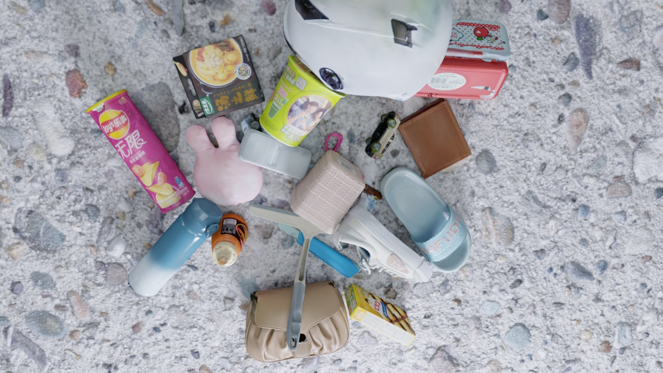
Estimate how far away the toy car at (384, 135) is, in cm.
85.4
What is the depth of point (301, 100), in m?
0.740
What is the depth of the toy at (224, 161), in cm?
83.4
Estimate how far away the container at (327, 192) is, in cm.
84.2
